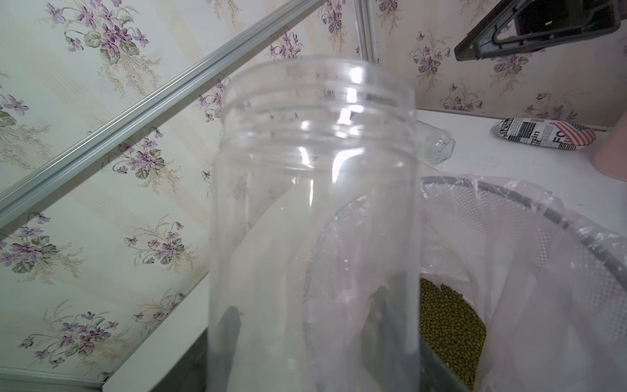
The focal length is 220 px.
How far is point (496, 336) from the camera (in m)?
0.238
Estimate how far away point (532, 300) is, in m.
0.192
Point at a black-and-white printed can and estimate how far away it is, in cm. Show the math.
Position in the image: (543, 132)
Opposite edges: (542, 146), (545, 119)
Size in pixels = √((545 - 542)² + (146 - 119)²) = 27 px
Physical size ≈ 6.1 cm
Distance from the camera = focal length · physical size / size in pixels = 220 · 6.1 / 27 = 49.7 cm
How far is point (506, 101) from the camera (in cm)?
65.5
